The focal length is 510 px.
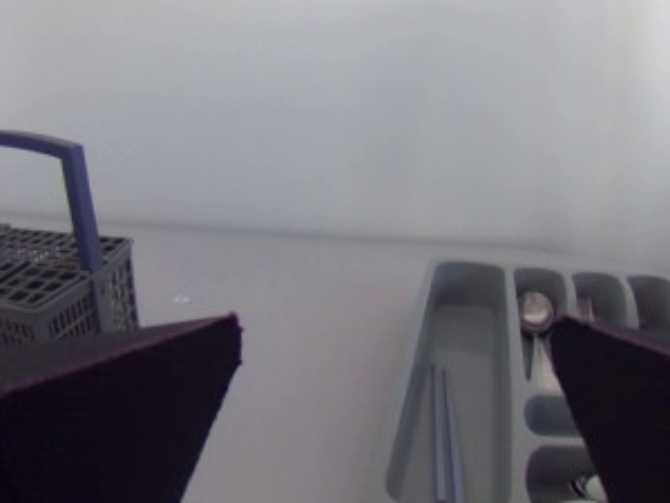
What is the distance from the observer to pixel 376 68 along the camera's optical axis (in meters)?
0.74

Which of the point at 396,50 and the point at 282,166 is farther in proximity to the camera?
the point at 282,166

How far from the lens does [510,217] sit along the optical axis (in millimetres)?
790

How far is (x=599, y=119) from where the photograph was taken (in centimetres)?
72.0

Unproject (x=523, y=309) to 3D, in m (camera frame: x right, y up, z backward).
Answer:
(0.196, -0.064, -0.506)

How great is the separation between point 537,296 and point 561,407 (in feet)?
0.73

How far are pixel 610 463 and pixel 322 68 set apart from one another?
74.8cm

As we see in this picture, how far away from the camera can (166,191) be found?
0.84 meters

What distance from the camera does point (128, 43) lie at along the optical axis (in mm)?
768

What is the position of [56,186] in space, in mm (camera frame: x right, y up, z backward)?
(-536, 108, -864)

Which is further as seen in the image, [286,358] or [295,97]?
[295,97]

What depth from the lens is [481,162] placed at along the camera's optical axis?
767 mm

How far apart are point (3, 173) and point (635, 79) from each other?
1195mm

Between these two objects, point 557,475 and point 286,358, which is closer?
point 557,475

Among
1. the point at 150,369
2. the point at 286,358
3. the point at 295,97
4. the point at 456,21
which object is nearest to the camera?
the point at 150,369

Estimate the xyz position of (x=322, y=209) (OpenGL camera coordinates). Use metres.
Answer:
(-0.020, 0.068, -0.820)

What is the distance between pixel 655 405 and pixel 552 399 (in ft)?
0.95

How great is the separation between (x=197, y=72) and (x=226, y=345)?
766 mm

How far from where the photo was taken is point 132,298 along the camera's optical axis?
40.8 centimetres

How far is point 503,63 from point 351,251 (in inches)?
14.65

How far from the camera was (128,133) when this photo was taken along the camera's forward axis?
81.8cm

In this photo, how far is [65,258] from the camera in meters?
0.35

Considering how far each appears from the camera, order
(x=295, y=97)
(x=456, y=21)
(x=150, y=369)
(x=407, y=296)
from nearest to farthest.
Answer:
(x=150, y=369) < (x=407, y=296) < (x=456, y=21) < (x=295, y=97)
